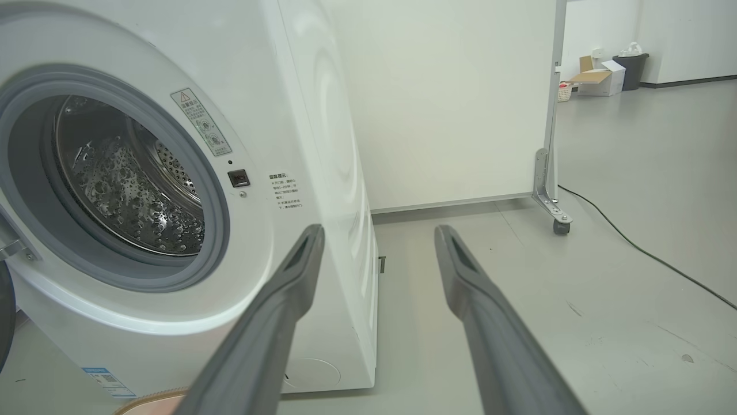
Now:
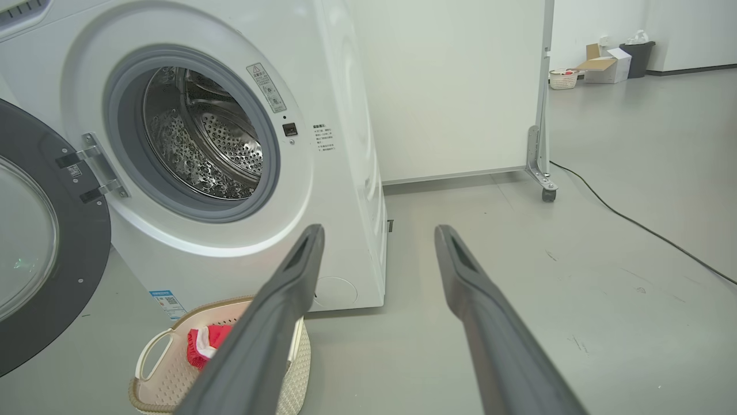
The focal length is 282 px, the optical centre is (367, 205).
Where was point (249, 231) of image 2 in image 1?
[196, 303]
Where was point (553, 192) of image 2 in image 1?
[566, 225]
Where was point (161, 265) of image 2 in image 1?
[89, 341]
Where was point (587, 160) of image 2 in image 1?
[597, 183]
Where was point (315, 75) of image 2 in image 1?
[268, 106]
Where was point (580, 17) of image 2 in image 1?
[573, 29]
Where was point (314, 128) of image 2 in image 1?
[271, 178]
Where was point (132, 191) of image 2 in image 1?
[43, 253]
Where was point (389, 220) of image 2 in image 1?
[380, 257]
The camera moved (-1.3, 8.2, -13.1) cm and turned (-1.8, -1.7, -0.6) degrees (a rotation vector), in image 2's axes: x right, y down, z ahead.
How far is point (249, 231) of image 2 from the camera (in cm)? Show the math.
Match in image 1: (196, 303)
Lens distortion: small
With the camera's turn undone = (196, 303) rotated by (1.8, 1.7, 0.6) degrees = (208, 290)
Disparity in y = 290 - 231 = 59 px
Pixels from centre = 290 - 205 = 85 px
Depth = (focal length * move down - pixels from centre * move ahead) / disparity = (282 * 8.2 - 85 * (-13.1)) / 59 = (2312.4 - (-1113.5)) / 59 = 3425.9 / 59 = 58.1 cm
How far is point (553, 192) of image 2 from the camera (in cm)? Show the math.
Match in image 1: (566, 225)
Lens distortion: small
With the camera's turn undone = (566, 225) rotated by (1.8, 1.7, 0.6) degrees = (578, 219)
Disparity in y = 219 - 192 = 27 px
Pixels from centre = 219 - 205 = 14 px
Depth = (focal length * move down - pixels from centre * move ahead) / disparity = (282 * 8.2 - 14 * (-13.1)) / 27 = (2312.4 - (-183.4)) / 27 = 2495.8 / 27 = 92.4 cm
